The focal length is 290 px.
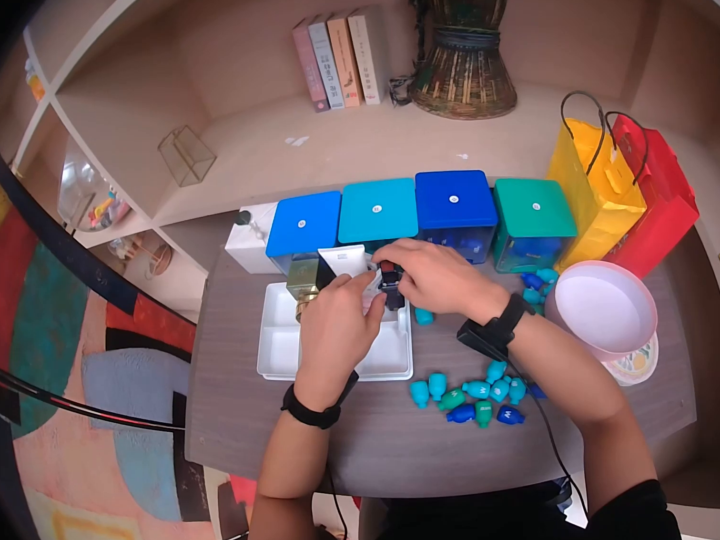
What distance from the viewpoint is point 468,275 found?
1.044 ft

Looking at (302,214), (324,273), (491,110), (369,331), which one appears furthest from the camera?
(491,110)

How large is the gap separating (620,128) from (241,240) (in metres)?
0.701

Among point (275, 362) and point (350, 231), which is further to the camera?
point (275, 362)

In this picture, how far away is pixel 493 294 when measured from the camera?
301 millimetres

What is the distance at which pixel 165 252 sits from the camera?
148.7cm

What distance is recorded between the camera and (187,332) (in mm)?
880

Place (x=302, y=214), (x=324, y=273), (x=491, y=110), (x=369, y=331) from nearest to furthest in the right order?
(x=369, y=331)
(x=324, y=273)
(x=302, y=214)
(x=491, y=110)

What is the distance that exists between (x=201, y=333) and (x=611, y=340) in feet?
2.578

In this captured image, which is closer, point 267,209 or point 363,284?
point 363,284

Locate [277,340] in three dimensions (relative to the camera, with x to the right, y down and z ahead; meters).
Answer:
(-0.153, 0.125, 0.511)

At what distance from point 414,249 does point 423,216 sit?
99mm

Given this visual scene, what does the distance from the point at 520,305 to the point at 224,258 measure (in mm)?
625

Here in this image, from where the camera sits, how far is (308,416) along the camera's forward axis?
0.299 meters

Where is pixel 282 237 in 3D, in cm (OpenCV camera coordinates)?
(-12.9, -5.4, 47.3)

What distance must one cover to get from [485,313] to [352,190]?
301mm

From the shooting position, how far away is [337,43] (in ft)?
1.872

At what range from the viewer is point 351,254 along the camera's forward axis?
38.3 cm

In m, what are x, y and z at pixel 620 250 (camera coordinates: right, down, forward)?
(0.411, -0.036, 0.331)

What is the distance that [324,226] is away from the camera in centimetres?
46.0

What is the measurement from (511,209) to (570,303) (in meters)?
0.182

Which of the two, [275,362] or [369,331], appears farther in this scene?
[275,362]

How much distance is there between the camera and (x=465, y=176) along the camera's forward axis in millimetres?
450
